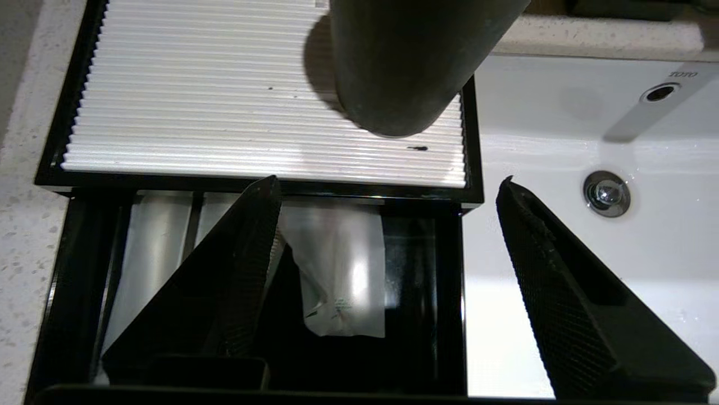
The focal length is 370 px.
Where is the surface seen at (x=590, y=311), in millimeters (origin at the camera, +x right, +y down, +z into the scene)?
(48, 22, 75)

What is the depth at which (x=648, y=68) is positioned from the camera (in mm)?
333

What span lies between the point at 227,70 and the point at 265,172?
0.202ft

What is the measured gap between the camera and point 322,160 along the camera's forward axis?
181mm

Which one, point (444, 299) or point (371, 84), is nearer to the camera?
point (371, 84)

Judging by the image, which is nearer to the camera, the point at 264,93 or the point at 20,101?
the point at 264,93

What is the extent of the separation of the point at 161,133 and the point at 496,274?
13.23 inches

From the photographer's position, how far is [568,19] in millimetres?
317

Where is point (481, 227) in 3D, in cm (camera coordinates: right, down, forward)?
(13.4, 2.1, 40.0)

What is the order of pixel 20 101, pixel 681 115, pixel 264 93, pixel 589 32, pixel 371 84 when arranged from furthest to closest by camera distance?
pixel 681 115 > pixel 589 32 > pixel 20 101 > pixel 264 93 > pixel 371 84

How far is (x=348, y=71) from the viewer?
15.2cm

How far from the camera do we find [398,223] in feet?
0.744

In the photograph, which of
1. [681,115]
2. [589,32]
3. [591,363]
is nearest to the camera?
[591,363]

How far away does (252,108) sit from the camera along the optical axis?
187 mm

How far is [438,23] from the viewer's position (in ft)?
0.352

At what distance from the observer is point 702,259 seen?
1.339 ft

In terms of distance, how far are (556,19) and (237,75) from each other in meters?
0.284

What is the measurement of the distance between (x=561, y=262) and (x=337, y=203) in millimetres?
138

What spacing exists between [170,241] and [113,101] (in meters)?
0.078

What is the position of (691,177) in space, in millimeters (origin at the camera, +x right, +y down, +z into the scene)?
(405, -37, 439)

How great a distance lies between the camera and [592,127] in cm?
40.5

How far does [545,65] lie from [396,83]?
25.9cm
